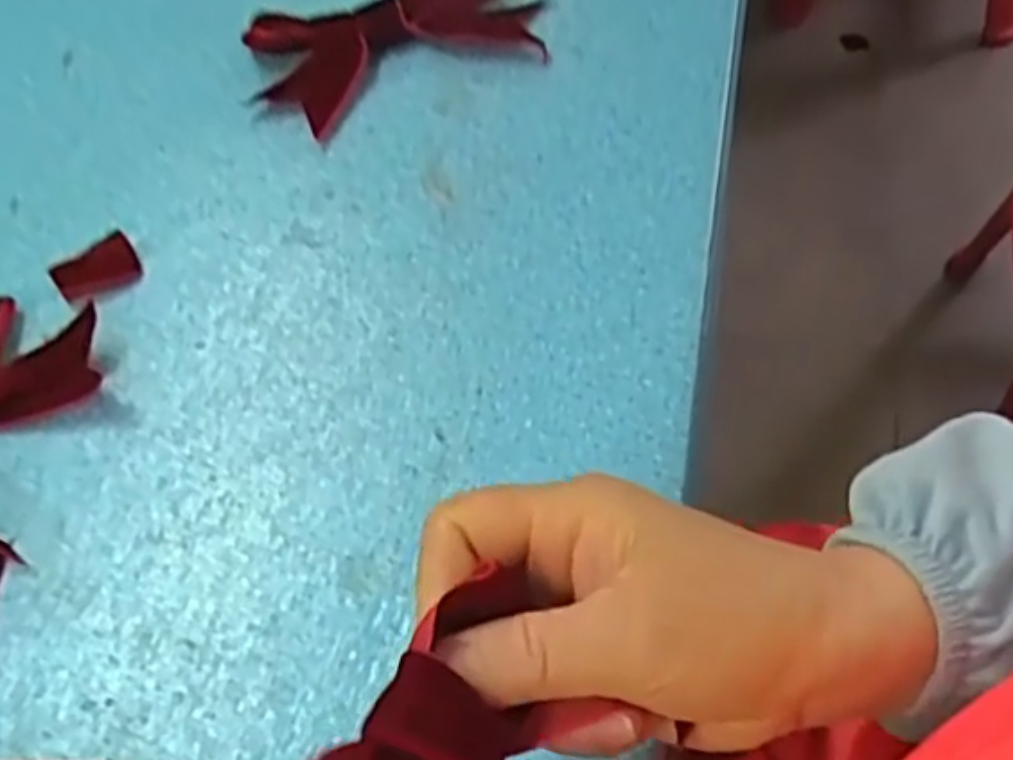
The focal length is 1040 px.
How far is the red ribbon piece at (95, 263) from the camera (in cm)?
43.4
